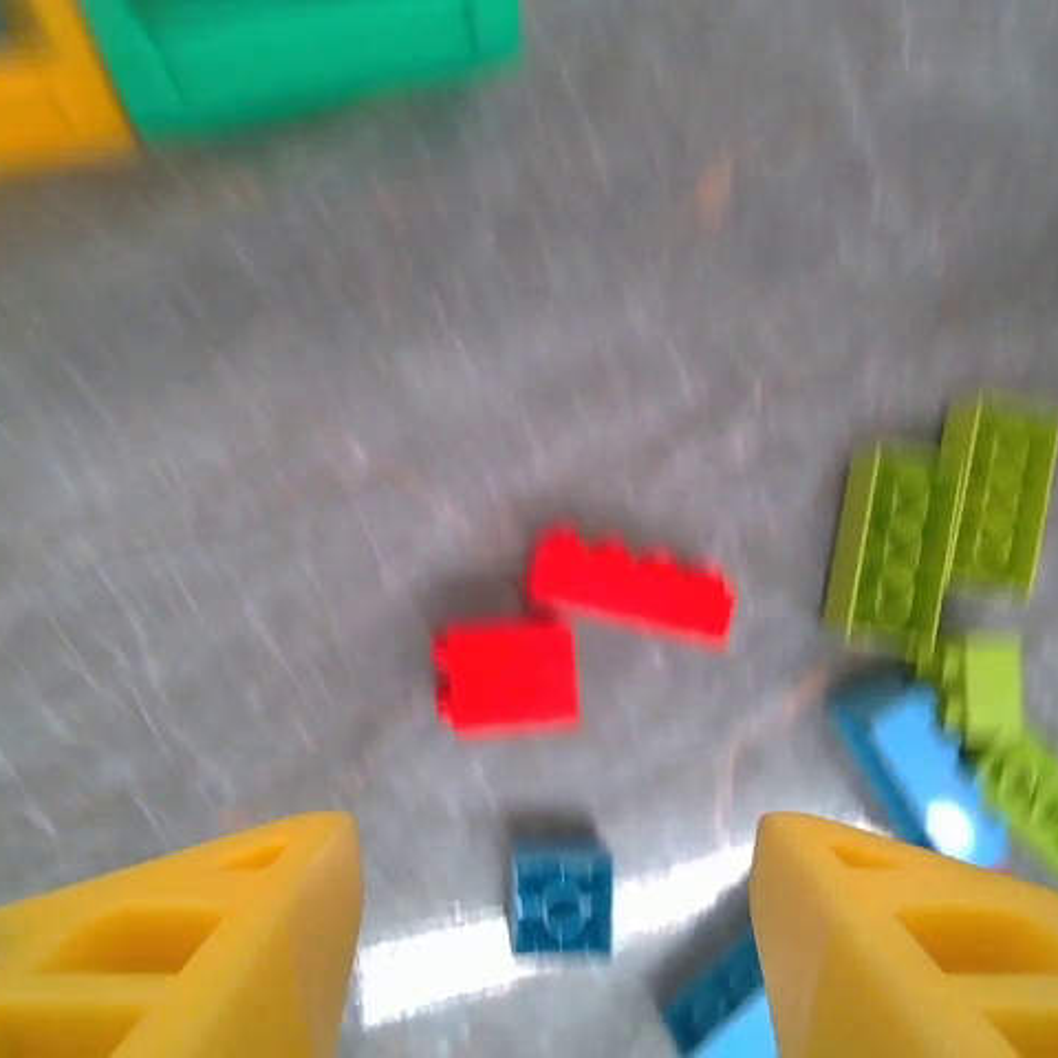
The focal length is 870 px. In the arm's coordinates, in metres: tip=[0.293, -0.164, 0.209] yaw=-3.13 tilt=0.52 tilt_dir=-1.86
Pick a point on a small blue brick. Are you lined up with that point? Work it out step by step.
Small blue brick: pixel (560, 900)
Where the gripper would land: (467, 674)
Error right in the image ≈ 0.029 m
Error up in the image ≈ -0.073 m
Image right, in the arm's axes = (cos(yaw), sin(yaw)) = (cos(-3.13), sin(-3.13)) = (-1.000, -0.012)
Image up, in the arm's axes = (-sin(yaw), cos(yaw)) = (0.012, -1.000)
Move = error right × image right + error up × image up = 0.029 × (-1.000, -0.012) + (-0.073) × (0.012, -1.000) = (-0.030, 0.073) m
Target = tip + move = (0.293, -0.164) + (-0.030, 0.073) = (0.263, -0.091) m
Distance to move = √((-0.030)² + 0.073²) = 0.079 m
Lined up (within 0.02 m)? 0.079 ≥ 0.02, so no
